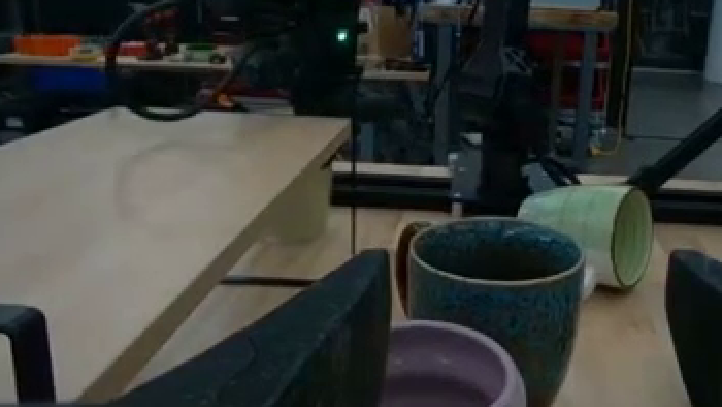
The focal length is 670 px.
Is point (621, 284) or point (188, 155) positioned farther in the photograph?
point (621, 284)

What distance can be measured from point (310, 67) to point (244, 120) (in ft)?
0.248

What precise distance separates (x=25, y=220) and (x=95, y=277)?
3.39 inches

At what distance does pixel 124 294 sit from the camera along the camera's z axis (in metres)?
0.258

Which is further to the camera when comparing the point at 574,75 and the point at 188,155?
the point at 574,75

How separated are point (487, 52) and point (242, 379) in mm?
678

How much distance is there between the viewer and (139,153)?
0.448 metres

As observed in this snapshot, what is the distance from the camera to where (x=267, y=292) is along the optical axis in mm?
598

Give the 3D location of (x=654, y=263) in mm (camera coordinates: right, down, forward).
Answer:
(292, 61, 629)

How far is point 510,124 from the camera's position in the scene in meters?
0.728

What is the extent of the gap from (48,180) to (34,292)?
150 millimetres

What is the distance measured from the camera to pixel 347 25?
0.585m

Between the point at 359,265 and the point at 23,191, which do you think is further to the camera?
the point at 23,191

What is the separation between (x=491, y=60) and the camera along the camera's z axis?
0.700 meters

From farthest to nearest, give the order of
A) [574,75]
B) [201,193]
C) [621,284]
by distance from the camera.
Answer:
[574,75]
[621,284]
[201,193]

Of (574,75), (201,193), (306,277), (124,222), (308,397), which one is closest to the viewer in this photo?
(308,397)

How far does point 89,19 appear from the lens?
14.859 ft

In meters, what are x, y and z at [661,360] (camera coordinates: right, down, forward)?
(0.219, 0.116, 0.465)

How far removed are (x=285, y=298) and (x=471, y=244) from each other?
226 mm

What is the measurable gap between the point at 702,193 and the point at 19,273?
733 mm

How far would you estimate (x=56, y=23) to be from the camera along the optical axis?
4525 millimetres

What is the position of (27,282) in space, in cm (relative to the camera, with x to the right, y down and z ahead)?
(-11.9, 2.8, 26.9)

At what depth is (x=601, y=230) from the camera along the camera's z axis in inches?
21.49
